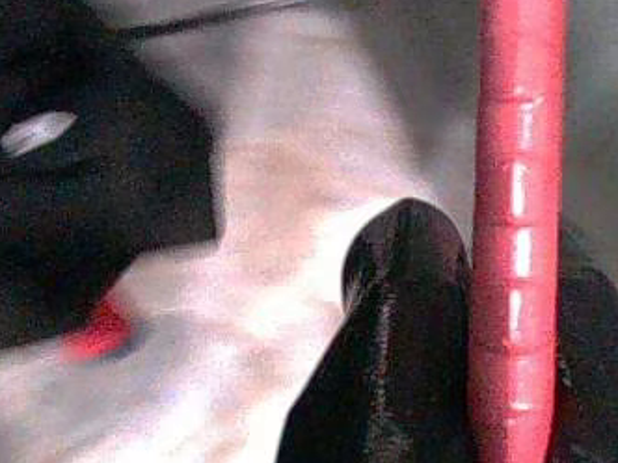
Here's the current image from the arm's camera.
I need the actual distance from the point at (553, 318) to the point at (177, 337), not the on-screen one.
81.0 centimetres.
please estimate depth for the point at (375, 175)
88.8 centimetres.
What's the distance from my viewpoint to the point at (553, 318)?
6.0 centimetres.
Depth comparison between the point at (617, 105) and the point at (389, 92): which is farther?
The point at (389, 92).
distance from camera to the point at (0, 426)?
84.9 centimetres.
